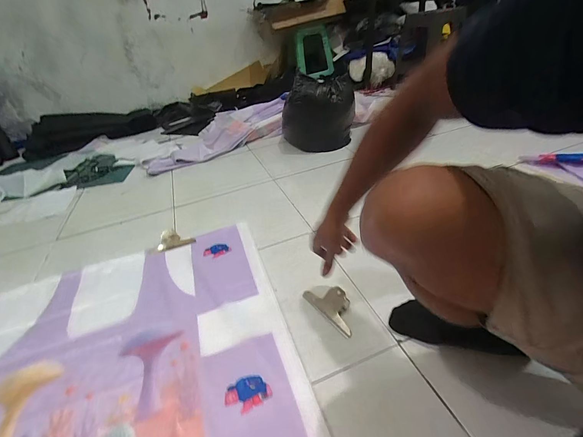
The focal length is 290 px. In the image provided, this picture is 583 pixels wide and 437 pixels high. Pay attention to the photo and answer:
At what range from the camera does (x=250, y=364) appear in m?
0.554

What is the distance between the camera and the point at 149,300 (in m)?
0.713

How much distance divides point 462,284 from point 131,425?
55.3 cm

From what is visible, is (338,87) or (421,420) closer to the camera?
(421,420)

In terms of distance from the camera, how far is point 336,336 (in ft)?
1.925

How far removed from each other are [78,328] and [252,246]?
457mm

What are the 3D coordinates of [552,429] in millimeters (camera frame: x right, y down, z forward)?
(369, 299, 414)

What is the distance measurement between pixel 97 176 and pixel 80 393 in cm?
116.9

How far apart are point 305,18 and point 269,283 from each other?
2.285m

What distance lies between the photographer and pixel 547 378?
46.2 cm

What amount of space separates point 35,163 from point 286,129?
1457mm

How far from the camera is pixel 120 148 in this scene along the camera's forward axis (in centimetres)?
167.2

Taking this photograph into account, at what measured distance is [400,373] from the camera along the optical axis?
0.510 meters

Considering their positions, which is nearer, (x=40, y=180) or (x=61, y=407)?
(x=61, y=407)

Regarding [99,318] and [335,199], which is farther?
[99,318]

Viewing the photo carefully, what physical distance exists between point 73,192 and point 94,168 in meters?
0.234

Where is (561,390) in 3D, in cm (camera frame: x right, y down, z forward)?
(41.0, 26.2, 44.4)

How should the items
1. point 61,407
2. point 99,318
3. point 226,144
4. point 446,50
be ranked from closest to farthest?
1. point 61,407
2. point 99,318
3. point 226,144
4. point 446,50

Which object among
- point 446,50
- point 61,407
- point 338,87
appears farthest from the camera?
point 446,50

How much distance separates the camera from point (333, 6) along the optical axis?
94.11 inches

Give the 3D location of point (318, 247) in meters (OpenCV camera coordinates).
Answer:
(0.056, 0.059, 0.604)

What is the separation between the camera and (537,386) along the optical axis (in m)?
0.458

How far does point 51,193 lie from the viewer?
1.237 meters
